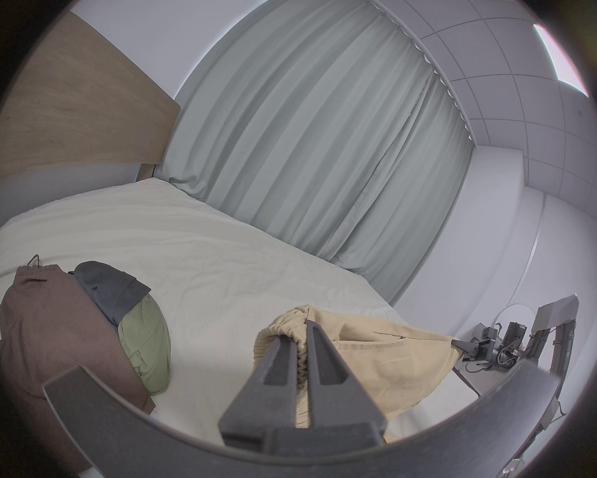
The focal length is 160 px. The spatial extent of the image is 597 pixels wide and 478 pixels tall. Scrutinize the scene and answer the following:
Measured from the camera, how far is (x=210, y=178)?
939mm

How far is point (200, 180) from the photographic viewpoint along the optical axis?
91.3 cm

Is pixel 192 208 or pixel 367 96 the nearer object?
pixel 192 208

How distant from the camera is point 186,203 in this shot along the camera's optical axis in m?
0.743

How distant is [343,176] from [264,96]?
0.790 m

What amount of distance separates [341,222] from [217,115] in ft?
3.835

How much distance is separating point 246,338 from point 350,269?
1349 mm

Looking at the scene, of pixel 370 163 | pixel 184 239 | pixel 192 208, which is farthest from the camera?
pixel 370 163

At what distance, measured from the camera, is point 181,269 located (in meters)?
0.364

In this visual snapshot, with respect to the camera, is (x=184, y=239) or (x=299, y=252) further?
(x=299, y=252)

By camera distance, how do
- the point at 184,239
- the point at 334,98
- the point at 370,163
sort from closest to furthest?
the point at 184,239
the point at 334,98
the point at 370,163

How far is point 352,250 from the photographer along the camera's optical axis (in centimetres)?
143.0

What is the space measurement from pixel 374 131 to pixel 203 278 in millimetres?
1470

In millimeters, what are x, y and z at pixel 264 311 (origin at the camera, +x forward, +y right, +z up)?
(421, -95, -201)

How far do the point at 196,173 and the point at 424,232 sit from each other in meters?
2.255

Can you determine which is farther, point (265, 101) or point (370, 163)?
point (370, 163)

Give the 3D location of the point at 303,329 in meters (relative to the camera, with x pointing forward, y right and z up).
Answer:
(0.077, 0.003, -0.046)

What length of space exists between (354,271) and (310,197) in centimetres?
87.9

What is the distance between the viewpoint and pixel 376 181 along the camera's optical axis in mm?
1192

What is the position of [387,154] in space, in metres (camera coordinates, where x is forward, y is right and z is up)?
(1.144, 0.742, 0.708)

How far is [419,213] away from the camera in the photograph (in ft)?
4.842

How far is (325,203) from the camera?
123.5 cm

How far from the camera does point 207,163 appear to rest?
88.4cm
